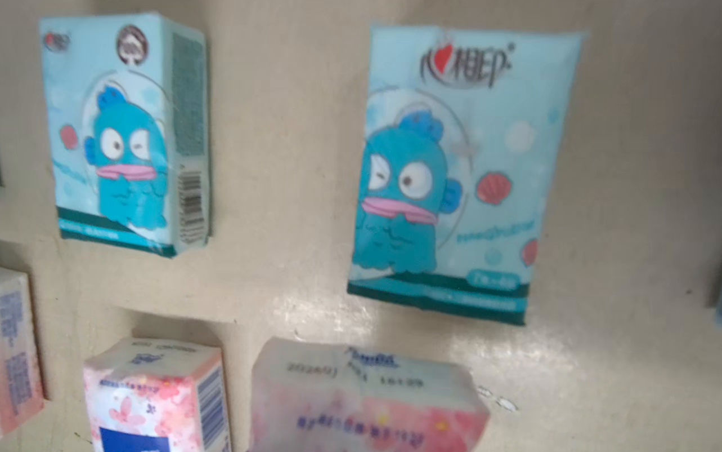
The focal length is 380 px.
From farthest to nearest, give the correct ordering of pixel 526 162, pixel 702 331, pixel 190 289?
pixel 190 289 → pixel 702 331 → pixel 526 162

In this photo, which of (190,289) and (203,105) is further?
(190,289)

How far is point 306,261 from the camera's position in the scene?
151mm

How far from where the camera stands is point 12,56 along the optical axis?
0.168 m

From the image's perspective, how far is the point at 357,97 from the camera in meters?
0.136

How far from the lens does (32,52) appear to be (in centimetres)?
16.5

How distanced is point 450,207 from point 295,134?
0.219ft

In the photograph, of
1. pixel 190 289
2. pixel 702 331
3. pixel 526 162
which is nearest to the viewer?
pixel 526 162

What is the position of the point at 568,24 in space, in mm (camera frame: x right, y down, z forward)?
(61, -55, 117)

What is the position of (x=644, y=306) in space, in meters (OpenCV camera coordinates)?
(0.092, 0.025, 0.124)

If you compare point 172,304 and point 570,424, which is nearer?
point 570,424

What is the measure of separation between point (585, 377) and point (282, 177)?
0.129m

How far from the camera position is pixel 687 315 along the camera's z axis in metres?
0.121

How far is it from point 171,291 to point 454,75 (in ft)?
0.478

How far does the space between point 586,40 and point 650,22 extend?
0.63 inches

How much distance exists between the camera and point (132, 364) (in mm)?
154

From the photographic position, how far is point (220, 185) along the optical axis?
0.505ft

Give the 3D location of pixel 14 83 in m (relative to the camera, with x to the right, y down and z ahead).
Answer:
(-0.155, -0.059, 0.170)

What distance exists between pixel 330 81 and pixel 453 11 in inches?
1.75

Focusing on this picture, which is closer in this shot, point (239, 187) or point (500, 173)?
point (500, 173)

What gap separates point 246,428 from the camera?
173 millimetres

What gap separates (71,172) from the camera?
0.447ft

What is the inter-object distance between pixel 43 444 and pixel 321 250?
215mm
